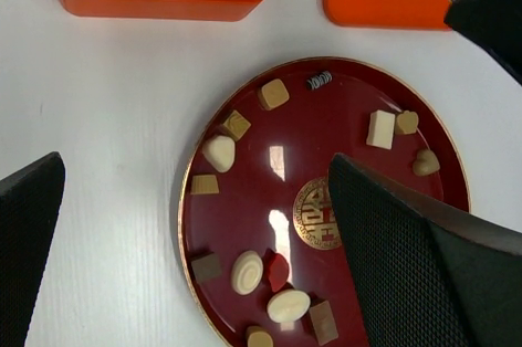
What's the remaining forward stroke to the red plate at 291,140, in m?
0.166
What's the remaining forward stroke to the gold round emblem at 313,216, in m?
0.109
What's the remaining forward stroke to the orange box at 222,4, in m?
0.229
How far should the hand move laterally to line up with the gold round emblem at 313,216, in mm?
108 to the right
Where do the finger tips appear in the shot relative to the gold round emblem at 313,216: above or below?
above
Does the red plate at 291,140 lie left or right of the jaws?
right
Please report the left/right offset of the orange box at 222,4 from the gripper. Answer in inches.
0.8 to the right
